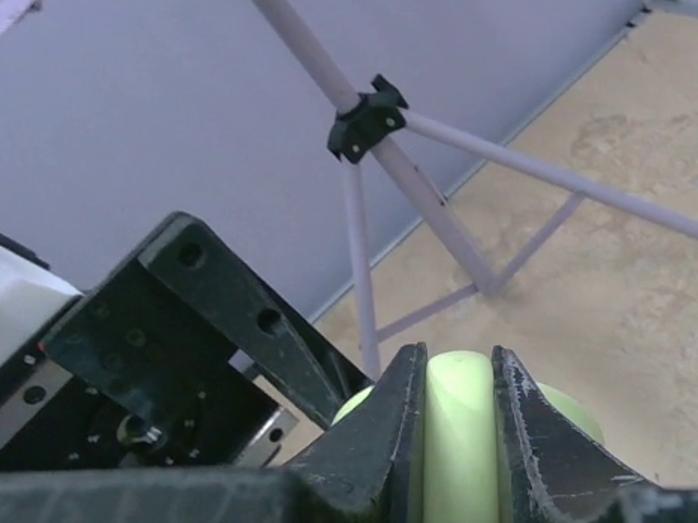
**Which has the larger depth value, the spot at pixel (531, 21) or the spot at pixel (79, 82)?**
the spot at pixel (531, 21)

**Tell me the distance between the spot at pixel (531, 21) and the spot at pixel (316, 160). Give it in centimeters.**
about 31.8 centimeters

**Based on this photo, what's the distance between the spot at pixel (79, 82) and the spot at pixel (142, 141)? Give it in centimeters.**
about 7.3 centimeters

